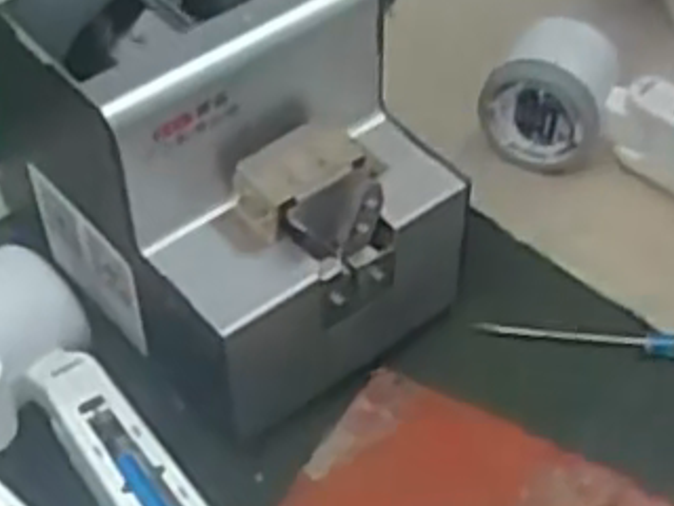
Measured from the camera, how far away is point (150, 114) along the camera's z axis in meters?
0.459

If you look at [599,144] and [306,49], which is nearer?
[306,49]

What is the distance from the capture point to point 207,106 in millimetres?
474

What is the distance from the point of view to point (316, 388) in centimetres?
53.5

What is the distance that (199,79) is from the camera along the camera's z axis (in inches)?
18.32

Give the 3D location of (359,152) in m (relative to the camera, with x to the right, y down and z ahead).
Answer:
(0.009, -0.040, 0.512)

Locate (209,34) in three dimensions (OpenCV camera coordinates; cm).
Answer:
(-4.8, -8.2, 48.9)

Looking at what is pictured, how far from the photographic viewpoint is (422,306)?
1.801 ft

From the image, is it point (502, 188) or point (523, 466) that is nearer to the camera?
point (523, 466)

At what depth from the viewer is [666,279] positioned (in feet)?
1.920

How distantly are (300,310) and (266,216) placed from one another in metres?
0.038

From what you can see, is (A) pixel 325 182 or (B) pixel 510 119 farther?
(B) pixel 510 119

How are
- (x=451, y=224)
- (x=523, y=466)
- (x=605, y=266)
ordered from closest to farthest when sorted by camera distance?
(x=523, y=466)
(x=451, y=224)
(x=605, y=266)

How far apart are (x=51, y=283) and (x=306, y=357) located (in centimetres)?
11.2

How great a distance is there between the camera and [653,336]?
21.89 inches

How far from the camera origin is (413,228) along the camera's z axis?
1.674ft

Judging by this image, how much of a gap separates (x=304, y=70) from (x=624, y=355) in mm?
185

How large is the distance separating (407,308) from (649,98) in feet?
0.537

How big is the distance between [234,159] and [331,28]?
0.063 m

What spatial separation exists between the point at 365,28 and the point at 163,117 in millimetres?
91

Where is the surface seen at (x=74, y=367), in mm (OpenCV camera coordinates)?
(-102, 45, 503)

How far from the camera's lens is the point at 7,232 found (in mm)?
616

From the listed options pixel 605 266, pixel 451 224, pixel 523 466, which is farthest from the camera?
pixel 605 266
